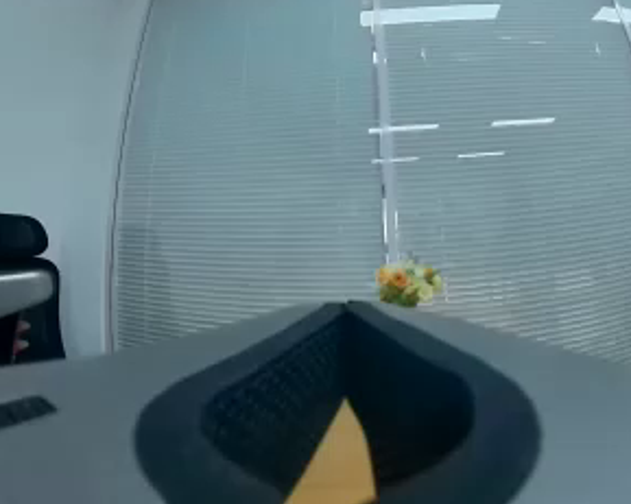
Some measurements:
What distance separates the point at (536, 175) from the camera?
(a) 1.35 m (b) 0.91 m (c) 0.61 m
Answer: (b)
Need depth of the point at (132, 238) from the camera.
(a) 0.64 m (b) 1.23 m
Answer: (b)
Compared to the point at (627, 60), how much farther from the lens is the point at (153, 29)?
(a) 0.42 m (b) 0.25 m (c) 0.15 m
Answer: (a)
Say whether the point at (592, 42) is located less than 0.5 m from the camera that shot this.
(a) Yes (b) No
Answer: (b)
In three-dimensional space, how far apart are the point at (536, 175) and the point at (153, 29)?
(a) 1.68 m (b) 6.53 m (c) 3.31 m
Answer: (a)
Is the point at (116, 234) nearer than 0.5 m to the camera or not?
(a) No (b) Yes
Answer: (a)
